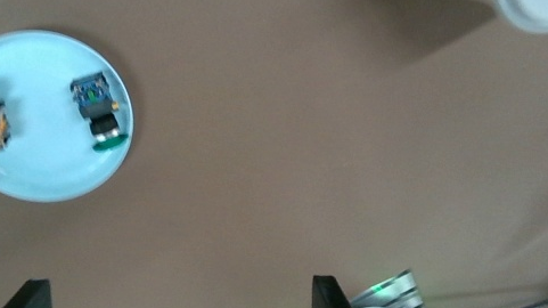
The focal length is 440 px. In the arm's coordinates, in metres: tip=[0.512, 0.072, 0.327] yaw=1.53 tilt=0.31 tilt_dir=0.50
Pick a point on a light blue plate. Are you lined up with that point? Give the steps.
Light blue plate: at (47, 162)
Going straight down, the gripper lands at: (151, 72)
Gap right in the image ~ -0.120 m
Gap up in the image ~ -0.093 m
Image right, in the arm's axes = (cos(yaw), sin(yaw)) = (cos(1.53), sin(1.53)) = (0.041, 0.999)
Image up, in the arm's axes = (-sin(yaw), cos(yaw)) = (-0.999, 0.041)
Move = gap right * image right + gap up * image up = -0.120 * (0.041, 0.999) + (-0.093) * (-0.999, 0.041) = (0.088, -0.124) m
Goal = tip + move = (0.512, 0.072) + (0.088, -0.124) = (0.600, -0.052) m
Distance to move = sqrt(0.088**2 + (-0.124)**2) = 0.152 m
Lined up (within 0.02 m)? 0.152 >= 0.02, so no
